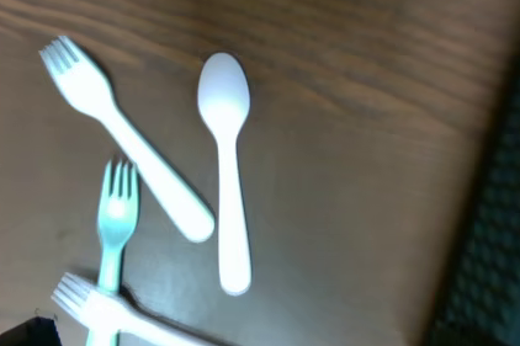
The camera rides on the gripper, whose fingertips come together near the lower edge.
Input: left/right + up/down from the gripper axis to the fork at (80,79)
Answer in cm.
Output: In the gripper's own frame, pointing the fingers straight at the fork at (80,79) calls for a shift of 10.3 centimeters to the left and 2.8 centimeters up.
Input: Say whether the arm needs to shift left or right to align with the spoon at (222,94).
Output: The answer is left.
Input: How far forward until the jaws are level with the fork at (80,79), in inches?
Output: 7.7 inches forward.
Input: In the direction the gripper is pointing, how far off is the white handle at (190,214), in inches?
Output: 6.7 inches from the fingertips.
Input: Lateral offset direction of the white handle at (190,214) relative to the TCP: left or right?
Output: The answer is left.
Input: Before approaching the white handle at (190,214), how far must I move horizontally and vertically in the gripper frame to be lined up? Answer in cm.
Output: Shift 3.4 centimeters to the left and 5.8 centimeters down.
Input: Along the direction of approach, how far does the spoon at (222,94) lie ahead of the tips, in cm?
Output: 19.3 centimeters or so.
